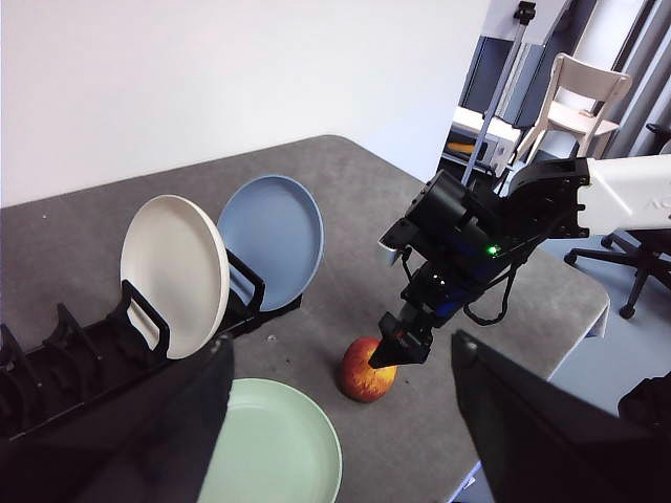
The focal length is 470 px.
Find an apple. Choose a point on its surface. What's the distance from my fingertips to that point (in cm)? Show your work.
Where the fingertips would meet: pixel (343, 348), depth ≈ 13.3 cm
Apple: pixel (364, 383), depth ≈ 59.5 cm
Forward = object depth − fingertip depth = 59.5 − 13.3 = 46.2 cm
Right of the fingertips ≈ 2.6 cm
Down from the fingertips ≈ 13.7 cm
Total distance = √(forward² + right² + down²) = √(46.2² + 2.6² + 13.7²) = 48.3 cm
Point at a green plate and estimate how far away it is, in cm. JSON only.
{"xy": [276, 455], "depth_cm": 53.4}
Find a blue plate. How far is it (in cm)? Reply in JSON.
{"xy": [271, 225], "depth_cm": 70.6}
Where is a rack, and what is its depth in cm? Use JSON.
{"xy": [80, 366], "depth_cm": 55.8}
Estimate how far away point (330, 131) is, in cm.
129.1
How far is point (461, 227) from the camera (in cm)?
45.0
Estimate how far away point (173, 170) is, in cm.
98.6
